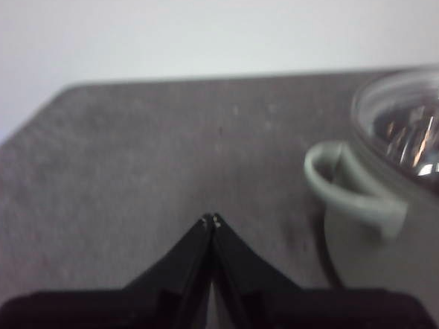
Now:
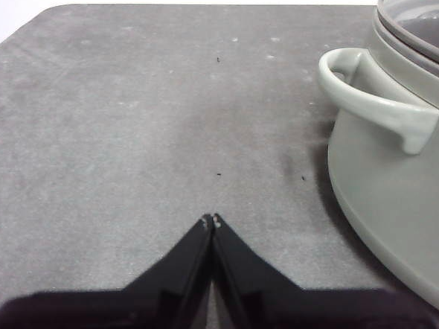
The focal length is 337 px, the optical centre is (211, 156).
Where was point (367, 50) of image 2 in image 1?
[346, 144]
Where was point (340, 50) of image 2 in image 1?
[323, 147]
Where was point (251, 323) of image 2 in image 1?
on the gripper
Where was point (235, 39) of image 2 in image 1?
[236, 111]
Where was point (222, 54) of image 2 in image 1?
[224, 126]
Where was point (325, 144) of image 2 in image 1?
[322, 217]
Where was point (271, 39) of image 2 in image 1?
[270, 109]
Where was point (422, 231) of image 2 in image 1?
hidden
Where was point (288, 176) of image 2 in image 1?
[290, 247]
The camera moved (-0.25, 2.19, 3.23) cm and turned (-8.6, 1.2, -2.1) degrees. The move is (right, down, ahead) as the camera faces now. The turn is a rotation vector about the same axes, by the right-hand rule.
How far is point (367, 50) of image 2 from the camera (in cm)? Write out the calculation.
In image 1: (346, 144)
Lens distortion: small
With the camera's turn undone = (346, 144) rotated by (8.6, -1.2, 2.1) degrees = (341, 98)
Shift in y = 98 - 50 = 48 px
Pixels from centre = 98 - 156 = -58 px
Depth = (focal length · move down - pixels from centre · move ahead) / shift = (337 · 2.19 - (-58) · 3.23) / 48 = (738.03 - (-187.34)) / 48 = 925.37 / 48 = 19.3 cm
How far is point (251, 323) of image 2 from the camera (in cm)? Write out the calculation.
In image 1: it moves with the camera, so can't triangulate
Depth by eye ≈ 6.4 cm
